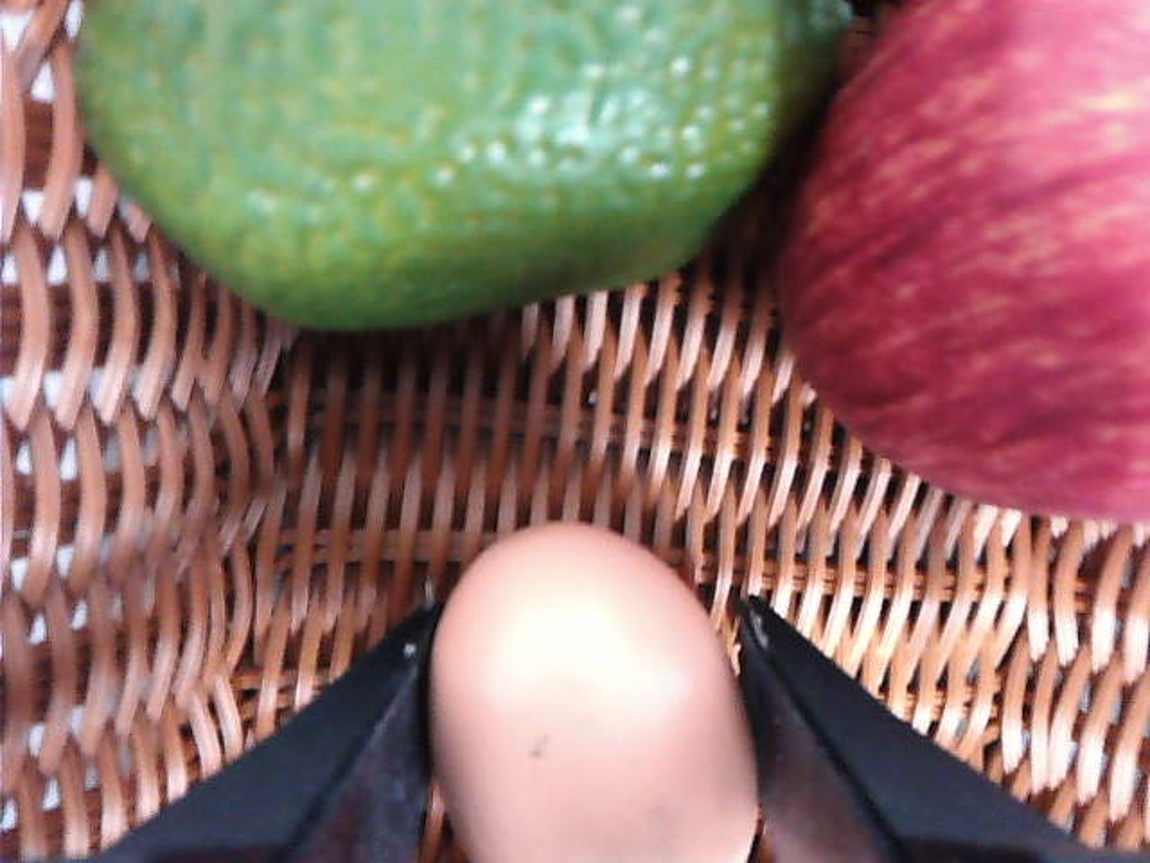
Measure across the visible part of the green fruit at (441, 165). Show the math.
True size ≈ 7.0 cm
Opposite edges: (105, 165), (769, 165)
Size in pixels = 769 - 105 = 664 px
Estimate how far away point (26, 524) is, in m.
0.095
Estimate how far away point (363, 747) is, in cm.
8.9
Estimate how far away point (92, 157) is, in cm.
9.4
